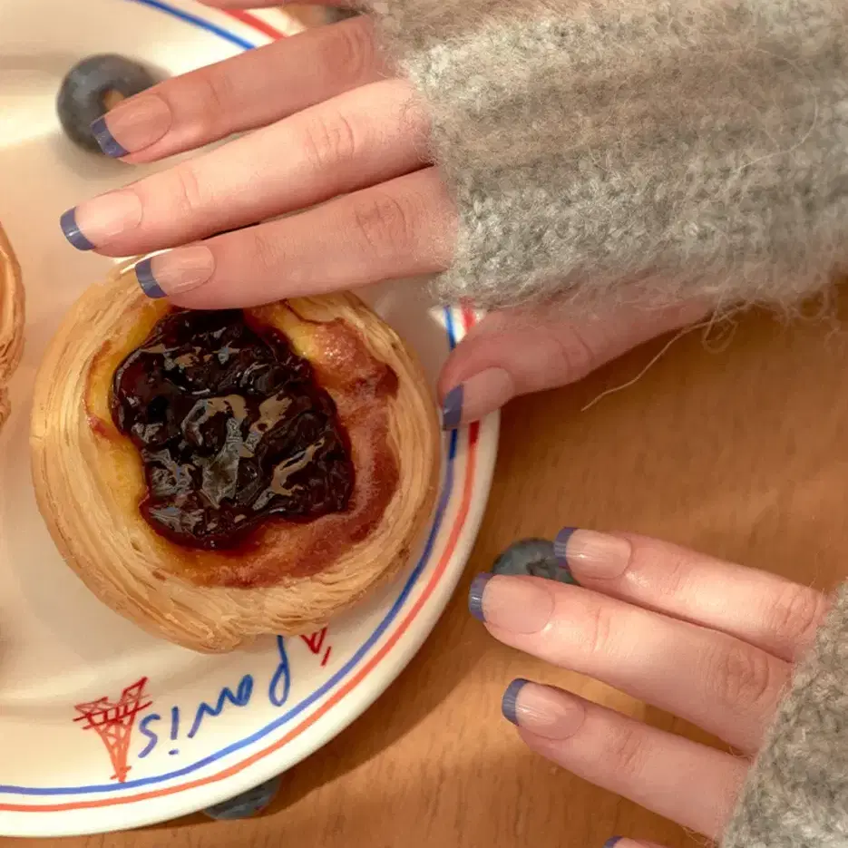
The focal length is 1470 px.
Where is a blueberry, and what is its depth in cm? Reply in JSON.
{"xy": [97, 93], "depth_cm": 27.4}
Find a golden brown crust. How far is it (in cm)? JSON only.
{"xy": [277, 550], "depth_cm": 25.8}
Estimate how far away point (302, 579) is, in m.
0.259
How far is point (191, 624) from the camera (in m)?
0.256
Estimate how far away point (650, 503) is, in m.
0.285
